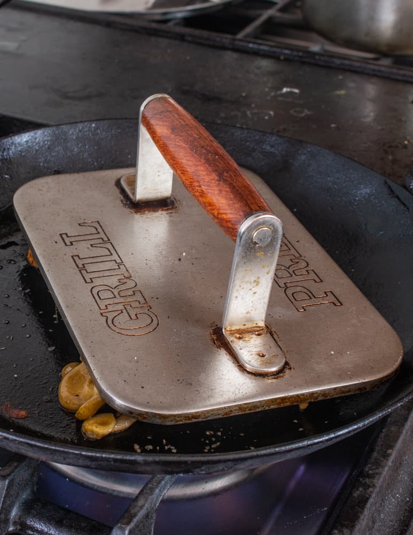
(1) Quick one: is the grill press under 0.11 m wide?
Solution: no
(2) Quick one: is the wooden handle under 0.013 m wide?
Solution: no
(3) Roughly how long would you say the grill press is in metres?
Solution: Based on the photo, the length of the grill press is estimated at 0.219 m.
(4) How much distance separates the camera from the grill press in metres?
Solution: Measured from the camera, the grill press is 0.551 m away.
